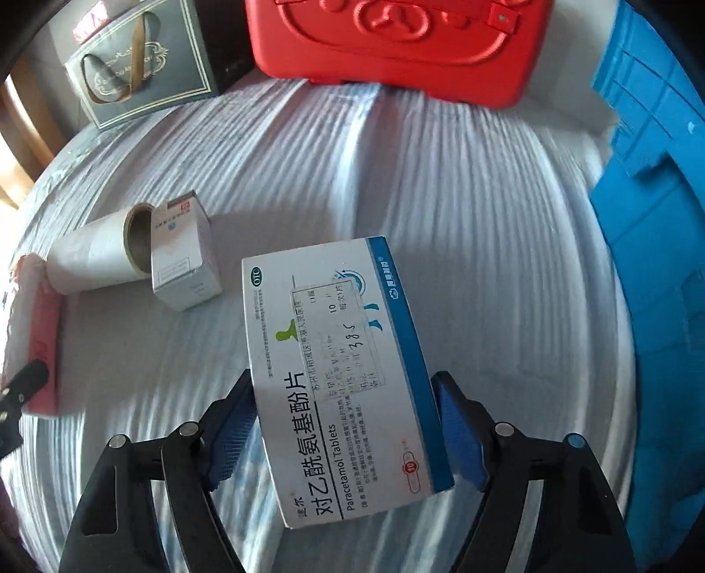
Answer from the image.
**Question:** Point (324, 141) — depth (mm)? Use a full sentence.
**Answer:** From the look of it, point (324, 141) is 185 mm from the camera.

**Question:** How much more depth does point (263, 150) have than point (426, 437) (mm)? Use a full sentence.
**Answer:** Seen from the camera, point (263, 150) lies further off than point (426, 437) by about 91 mm.

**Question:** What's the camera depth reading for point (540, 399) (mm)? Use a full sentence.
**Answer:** The camera is separated from point (540, 399) by 113 mm.

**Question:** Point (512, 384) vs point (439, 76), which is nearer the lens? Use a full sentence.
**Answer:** Comparing point (512, 384) with point (439, 76), the nearer to the camera is point (512, 384).

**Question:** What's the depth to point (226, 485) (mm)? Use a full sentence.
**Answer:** In this image, the depth of point (226, 485) is roughly 98 mm.

